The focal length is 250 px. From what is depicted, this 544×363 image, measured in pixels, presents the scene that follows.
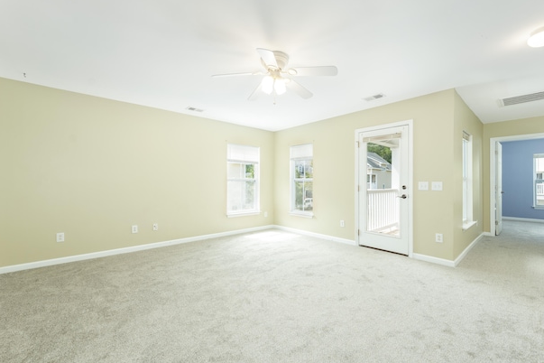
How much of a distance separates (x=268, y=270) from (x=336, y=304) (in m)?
1.13

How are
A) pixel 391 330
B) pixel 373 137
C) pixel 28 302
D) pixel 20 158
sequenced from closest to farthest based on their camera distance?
1. pixel 391 330
2. pixel 28 302
3. pixel 20 158
4. pixel 373 137

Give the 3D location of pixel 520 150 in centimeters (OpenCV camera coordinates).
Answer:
(733, -92, 725)

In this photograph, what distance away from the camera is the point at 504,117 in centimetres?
490

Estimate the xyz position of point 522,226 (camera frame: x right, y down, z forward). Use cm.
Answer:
(656, 117, 642)

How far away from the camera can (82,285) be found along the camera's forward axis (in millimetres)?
2786

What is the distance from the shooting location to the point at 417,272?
3.19 m

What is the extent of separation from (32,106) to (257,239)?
13.1 ft

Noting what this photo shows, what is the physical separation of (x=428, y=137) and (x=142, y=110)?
461cm

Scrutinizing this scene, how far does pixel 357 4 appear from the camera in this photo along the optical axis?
5.98 feet

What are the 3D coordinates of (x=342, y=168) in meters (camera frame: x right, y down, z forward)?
(1.36, -0.25, 4.75)

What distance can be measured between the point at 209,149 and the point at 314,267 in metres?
3.13

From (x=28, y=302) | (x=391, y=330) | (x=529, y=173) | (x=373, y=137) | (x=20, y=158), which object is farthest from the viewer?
(x=529, y=173)

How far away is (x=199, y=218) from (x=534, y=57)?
5216 mm

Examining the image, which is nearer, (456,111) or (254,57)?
(254,57)

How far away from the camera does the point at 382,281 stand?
2.91 metres

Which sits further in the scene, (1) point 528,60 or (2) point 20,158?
(2) point 20,158

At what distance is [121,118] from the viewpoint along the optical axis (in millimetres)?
4033

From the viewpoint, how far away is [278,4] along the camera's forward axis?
184 cm

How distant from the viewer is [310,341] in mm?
1817

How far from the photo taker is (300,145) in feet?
18.4

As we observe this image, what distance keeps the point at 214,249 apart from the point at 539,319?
12.8 feet

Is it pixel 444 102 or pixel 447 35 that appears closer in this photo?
pixel 447 35
